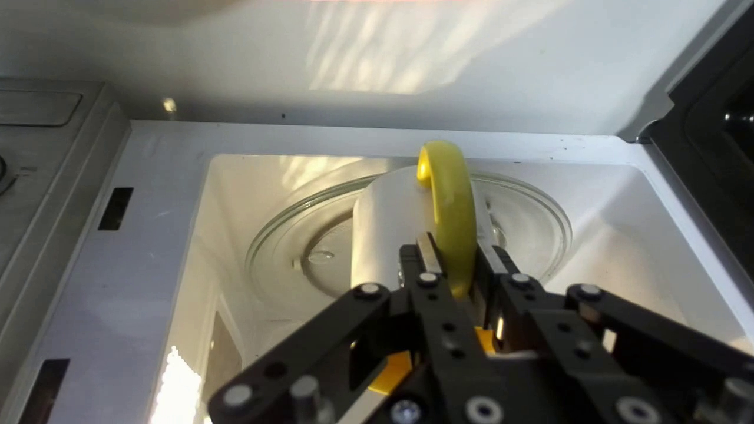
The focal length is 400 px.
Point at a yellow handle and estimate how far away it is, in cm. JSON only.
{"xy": [440, 171], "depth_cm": 16.3}
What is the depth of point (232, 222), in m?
0.282
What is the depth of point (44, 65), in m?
0.231
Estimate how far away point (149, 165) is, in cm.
22.7
